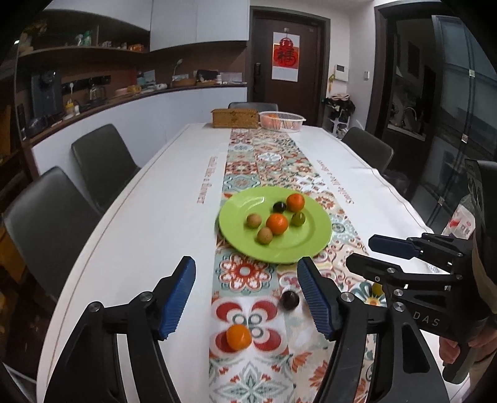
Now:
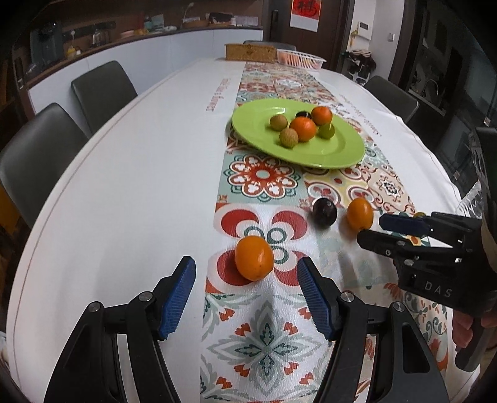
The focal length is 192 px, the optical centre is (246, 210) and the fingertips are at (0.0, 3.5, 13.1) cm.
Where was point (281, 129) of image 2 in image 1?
[258, 227]
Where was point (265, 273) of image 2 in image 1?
[247, 345]
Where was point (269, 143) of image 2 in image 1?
[249, 243]
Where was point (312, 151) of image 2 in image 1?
[285, 243]
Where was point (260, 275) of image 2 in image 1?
[243, 346]
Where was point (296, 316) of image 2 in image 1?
[270, 370]
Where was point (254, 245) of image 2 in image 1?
[237, 330]
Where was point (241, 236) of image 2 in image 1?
[230, 322]
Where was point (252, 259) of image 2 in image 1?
[237, 339]
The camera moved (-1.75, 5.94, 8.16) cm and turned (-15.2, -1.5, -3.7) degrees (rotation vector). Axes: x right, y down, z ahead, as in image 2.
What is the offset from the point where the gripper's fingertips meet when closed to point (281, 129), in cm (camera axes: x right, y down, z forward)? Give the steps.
In image 1: (258, 227)
Lens distortion: too large to triangulate
Estimated depth ≈ 27.1 cm
Right of the camera ≈ 5.4 cm
Down from the camera ≈ -12.4 cm
From the fingertips = (right, down, depth) - fingertips = (5.4, -12.4, 27.1) - (0.0, 3.5, 13.1) = (5.4, -15.9, 14.0) cm
Between the fingers? no
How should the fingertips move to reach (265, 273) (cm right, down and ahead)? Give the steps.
In image 1: (247, 345)
Lens distortion: too large to triangulate
Estimated depth ≈ 13.8 cm
Right of the camera ≈ 1.4 cm
Down from the camera ≈ 4.7 cm
From the fingertips = (right, down, depth) - fingertips = (1.4, 4.7, 13.8) - (0.0, 3.5, 13.1) = (1.4, 1.2, 0.7) cm
Between the fingers? maybe
